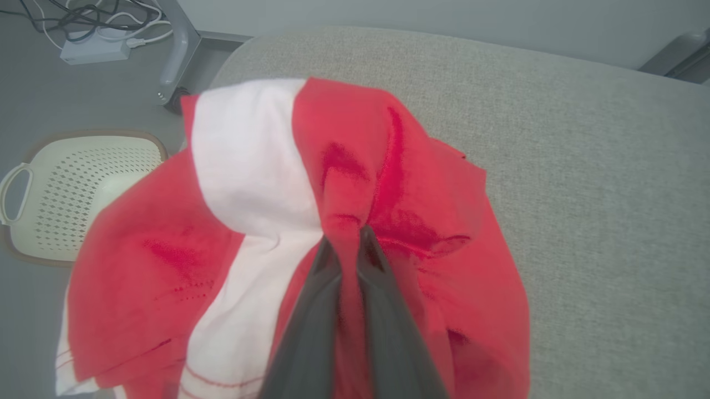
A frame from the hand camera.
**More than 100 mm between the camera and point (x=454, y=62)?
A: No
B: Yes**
B

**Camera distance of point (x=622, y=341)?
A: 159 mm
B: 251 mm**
A

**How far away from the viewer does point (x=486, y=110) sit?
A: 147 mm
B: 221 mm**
B

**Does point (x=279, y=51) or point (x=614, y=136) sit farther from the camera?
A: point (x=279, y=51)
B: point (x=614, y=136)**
A

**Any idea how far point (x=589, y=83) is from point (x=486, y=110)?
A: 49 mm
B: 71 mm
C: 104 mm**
C

